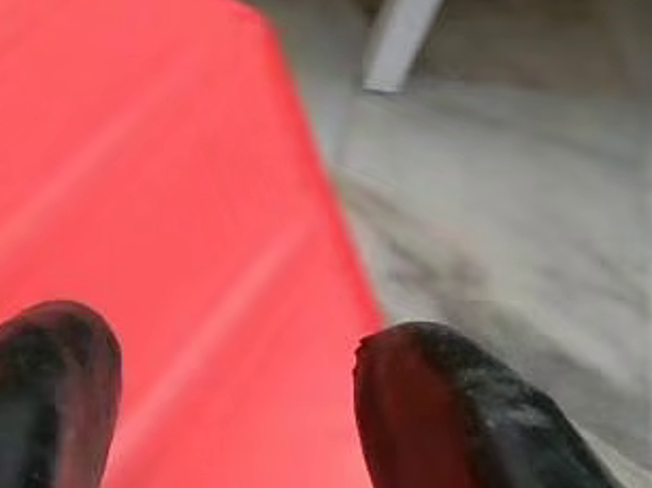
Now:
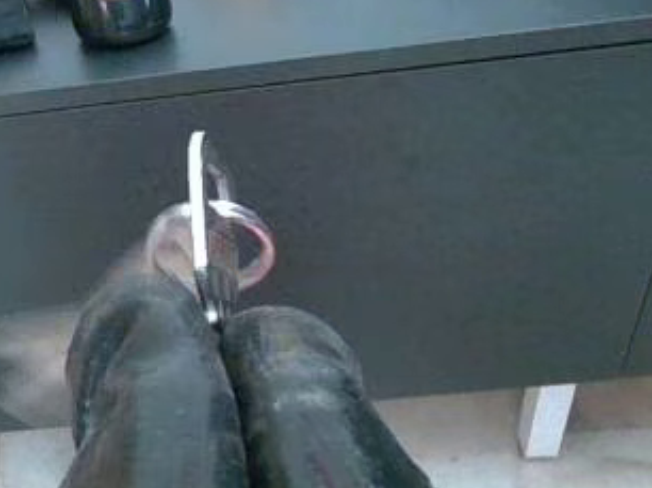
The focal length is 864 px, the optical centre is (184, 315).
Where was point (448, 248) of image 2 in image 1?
out of view
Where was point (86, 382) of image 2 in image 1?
on the gripper
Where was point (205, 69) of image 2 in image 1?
out of view
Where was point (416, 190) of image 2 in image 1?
out of view
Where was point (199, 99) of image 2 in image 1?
out of view
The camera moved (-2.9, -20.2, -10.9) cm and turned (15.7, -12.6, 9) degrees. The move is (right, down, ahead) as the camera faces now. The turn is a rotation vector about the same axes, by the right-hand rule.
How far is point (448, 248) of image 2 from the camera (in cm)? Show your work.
In image 1: out of view, so can't triangulate
Estimated depth: about 68.7 cm
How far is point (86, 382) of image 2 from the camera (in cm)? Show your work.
In image 1: it moves with the camera, so can't triangulate
Estimated depth: about 8.4 cm
